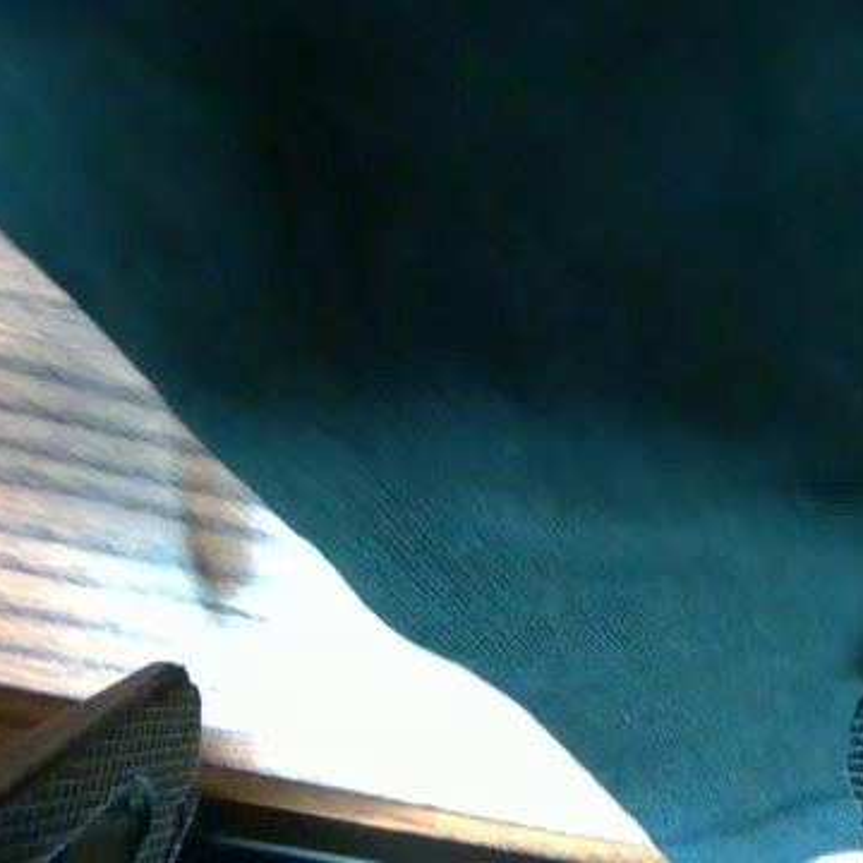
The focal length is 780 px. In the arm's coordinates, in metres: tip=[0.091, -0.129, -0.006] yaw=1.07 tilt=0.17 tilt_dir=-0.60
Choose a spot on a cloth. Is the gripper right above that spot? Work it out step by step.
Cloth: pixel (722, 327)
Spot straight below the gripper: (525, 646)
Error right in the image ≈ 0.019 m
Error up in the image ≈ 0.047 m
Image right, in the arm's axes = (cos(yaw), sin(yaw)) = (cos(1.07), sin(1.07)) = (0.480, 0.877)
Image up, in the arm's axes = (-sin(yaw), cos(yaw)) = (-0.877, 0.480)
Move = error right × image right + error up × image up = 0.019 × (0.480, 0.877) + 0.047 × (-0.877, 0.480) = (-0.032, 0.039) m
Target = tip + move = (0.091, -0.129) + (-0.032, 0.039) = (0.059, -0.090) m
Distance to move = √((-0.032)² + 0.039²) = 0.050 m
Lined up (within 0.02 m)? 0.050 ≥ 0.02, so no
